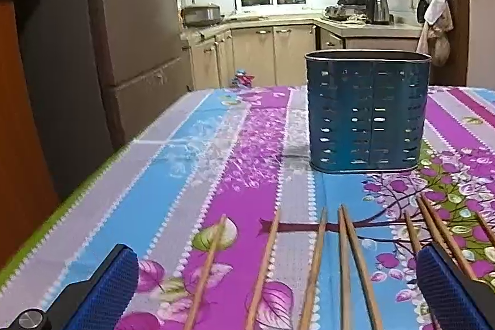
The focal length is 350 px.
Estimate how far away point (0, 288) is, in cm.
23.9
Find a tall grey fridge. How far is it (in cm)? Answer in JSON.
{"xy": [99, 43], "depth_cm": 82.6}
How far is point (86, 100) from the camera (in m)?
0.888
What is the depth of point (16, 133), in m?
0.746
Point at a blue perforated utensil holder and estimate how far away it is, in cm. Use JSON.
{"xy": [366, 97], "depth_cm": 38.6}
